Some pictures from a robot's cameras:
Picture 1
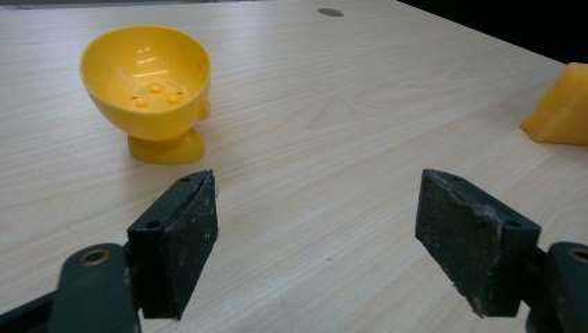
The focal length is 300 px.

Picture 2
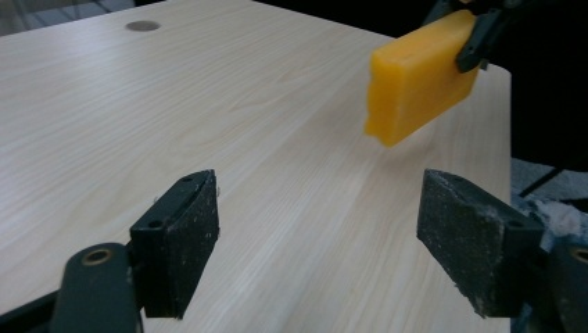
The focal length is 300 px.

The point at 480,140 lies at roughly 30.9 cm from the camera.
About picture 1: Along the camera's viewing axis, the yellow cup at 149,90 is 22.2 cm out.
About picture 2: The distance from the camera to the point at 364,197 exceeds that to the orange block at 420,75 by 3.9 cm.
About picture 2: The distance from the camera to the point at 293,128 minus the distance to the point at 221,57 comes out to -10.5 cm.
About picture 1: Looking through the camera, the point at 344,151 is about 24.0 cm away.
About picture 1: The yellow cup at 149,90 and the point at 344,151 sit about 15.5 cm from each other.
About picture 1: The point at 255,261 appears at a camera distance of 15.9 cm.
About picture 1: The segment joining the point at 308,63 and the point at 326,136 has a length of 14.6 cm.
